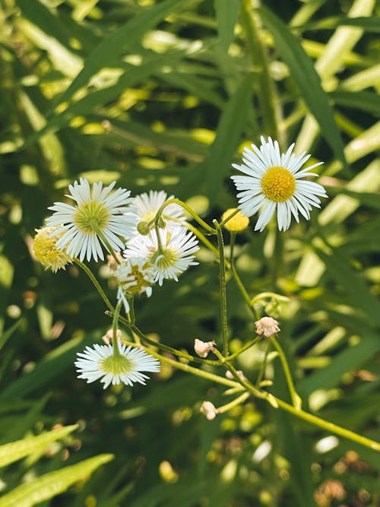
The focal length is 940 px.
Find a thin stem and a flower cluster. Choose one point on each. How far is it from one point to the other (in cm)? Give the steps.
Thin stem: pixel (222, 288), depth ~ 16.9 cm
Flower cluster: pixel (163, 245), depth ~ 17.7 cm
Gap in the image plane ~ 1.3 cm
Depth gap = 17.7 - 16.9 = 0.8 cm
Distance = sqrt(gap in the image plane**2 + depth gap**2) = sqrt(1.3**2 + 0.8**2) = 1.5 cm
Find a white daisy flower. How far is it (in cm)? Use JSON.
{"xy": [276, 185], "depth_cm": 16.6}
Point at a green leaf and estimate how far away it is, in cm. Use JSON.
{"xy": [305, 80], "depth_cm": 23.3}
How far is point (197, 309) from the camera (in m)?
0.315
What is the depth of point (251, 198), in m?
0.167
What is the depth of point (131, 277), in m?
0.167
